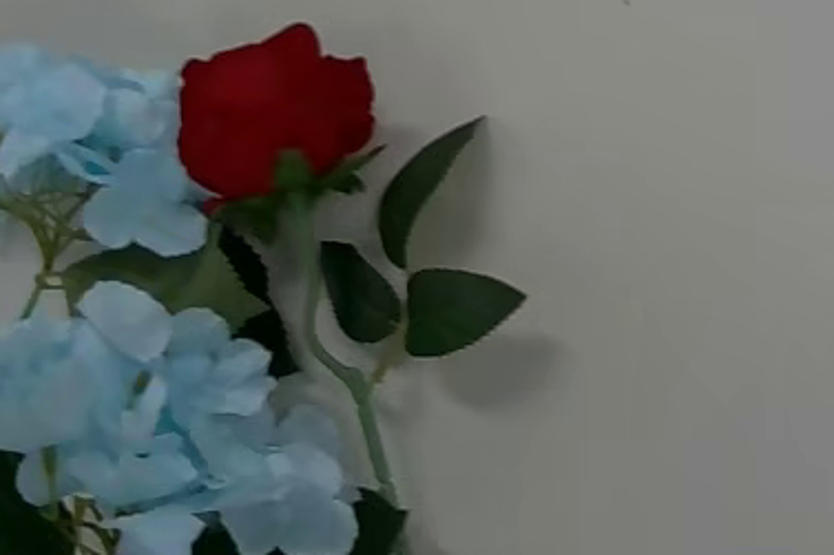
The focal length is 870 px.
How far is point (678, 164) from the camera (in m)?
0.330
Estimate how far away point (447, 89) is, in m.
0.373
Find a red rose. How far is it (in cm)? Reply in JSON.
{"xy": [233, 120], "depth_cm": 33.6}
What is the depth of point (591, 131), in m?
0.345
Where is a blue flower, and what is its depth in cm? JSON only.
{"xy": [162, 430], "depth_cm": 29.1}
